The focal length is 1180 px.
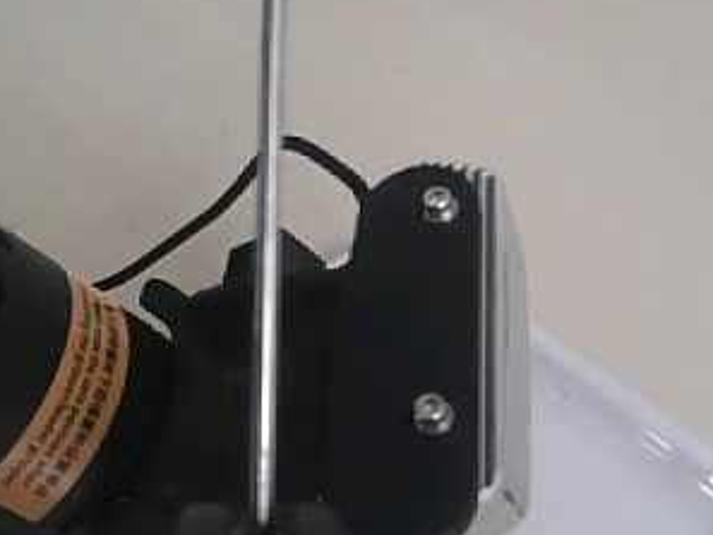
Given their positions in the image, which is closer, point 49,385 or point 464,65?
point 49,385

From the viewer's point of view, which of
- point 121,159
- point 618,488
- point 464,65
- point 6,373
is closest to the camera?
point 6,373

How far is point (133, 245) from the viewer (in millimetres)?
507

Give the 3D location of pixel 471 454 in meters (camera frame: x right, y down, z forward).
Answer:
(0.018, 0.030, 0.190)

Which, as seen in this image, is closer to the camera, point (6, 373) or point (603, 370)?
point (6, 373)

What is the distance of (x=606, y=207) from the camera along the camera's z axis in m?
0.428

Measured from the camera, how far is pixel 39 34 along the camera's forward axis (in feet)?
2.158

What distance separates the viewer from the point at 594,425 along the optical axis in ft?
1.215

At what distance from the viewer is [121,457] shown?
0.741ft

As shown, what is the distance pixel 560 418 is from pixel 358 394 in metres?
0.187

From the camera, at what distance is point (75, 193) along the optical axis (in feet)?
1.796

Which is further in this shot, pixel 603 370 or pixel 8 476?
pixel 603 370

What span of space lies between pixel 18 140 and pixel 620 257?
326 mm

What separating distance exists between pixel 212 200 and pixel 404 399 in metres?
0.321

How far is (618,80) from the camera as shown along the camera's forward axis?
0.469 metres

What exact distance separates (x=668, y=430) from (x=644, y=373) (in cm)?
2.7

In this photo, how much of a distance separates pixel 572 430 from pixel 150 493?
0.179m

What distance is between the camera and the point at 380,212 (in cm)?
21.5

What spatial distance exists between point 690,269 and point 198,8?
319 millimetres

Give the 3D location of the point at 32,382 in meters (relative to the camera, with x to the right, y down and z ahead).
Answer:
(-0.059, 0.021, 0.212)

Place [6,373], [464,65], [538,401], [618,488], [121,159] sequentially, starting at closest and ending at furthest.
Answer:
[6,373], [618,488], [538,401], [464,65], [121,159]

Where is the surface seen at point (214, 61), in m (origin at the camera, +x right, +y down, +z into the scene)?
(-0.070, -0.101, 0.577)

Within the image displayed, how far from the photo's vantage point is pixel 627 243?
414 millimetres
